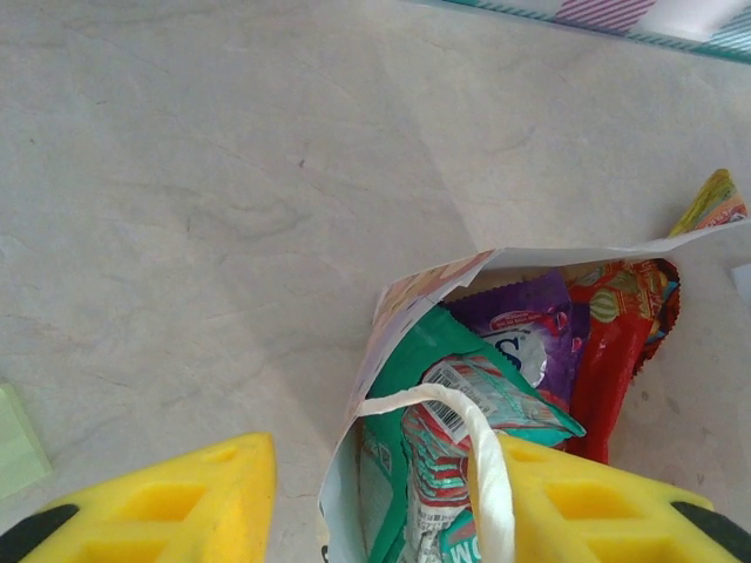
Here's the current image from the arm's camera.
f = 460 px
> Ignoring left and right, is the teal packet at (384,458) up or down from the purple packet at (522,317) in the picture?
Down.
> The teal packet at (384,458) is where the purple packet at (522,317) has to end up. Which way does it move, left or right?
Left.
